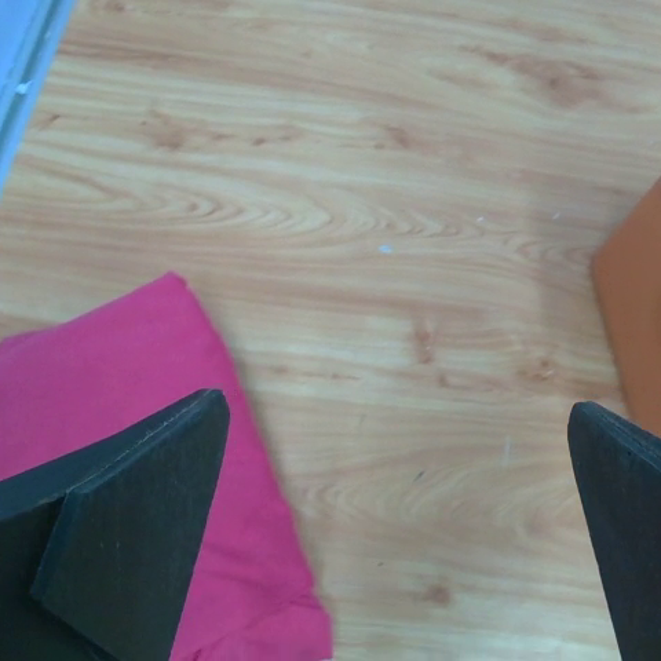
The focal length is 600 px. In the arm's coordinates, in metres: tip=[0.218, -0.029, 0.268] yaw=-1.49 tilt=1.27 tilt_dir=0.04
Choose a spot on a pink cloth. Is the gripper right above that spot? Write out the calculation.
Pink cloth: at (77, 378)
Spot straight below the gripper: (349, 516)
Offset right in the image ~ -0.160 m
Offset up in the image ~ 0.064 m
Image right, in the arm's axes = (cos(yaw), sin(yaw)) = (cos(-1.49), sin(-1.49)) = (0.081, -0.997)
Image up, in the arm's axes = (-sin(yaw), cos(yaw)) = (0.997, 0.081)
Move = offset right * image right + offset up * image up = -0.160 * (0.081, -0.997) + 0.064 * (0.997, 0.081) = (0.051, 0.165) m
New position = tip + move = (0.218, -0.029) + (0.051, 0.165) = (0.269, 0.136) m
Length of the move = sqrt(0.051**2 + 0.165**2) = 0.173 m
Lined up (within 0.02 m)? 0.173 >= 0.02, so no
